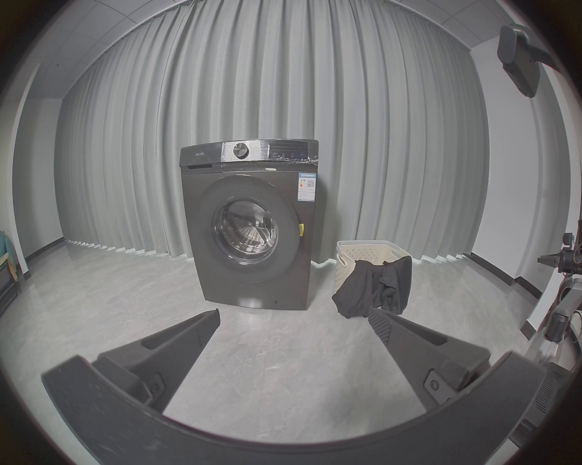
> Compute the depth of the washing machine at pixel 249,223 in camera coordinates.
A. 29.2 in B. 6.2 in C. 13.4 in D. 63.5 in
A
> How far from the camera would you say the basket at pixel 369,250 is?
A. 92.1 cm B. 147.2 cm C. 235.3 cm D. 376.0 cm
A
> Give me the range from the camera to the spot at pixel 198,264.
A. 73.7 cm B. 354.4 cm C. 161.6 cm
A
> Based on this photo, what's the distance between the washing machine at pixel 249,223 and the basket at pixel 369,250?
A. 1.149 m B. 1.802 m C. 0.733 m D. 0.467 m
C
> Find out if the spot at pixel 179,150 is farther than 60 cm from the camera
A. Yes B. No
A
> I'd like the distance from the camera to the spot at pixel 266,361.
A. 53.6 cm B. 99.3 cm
A
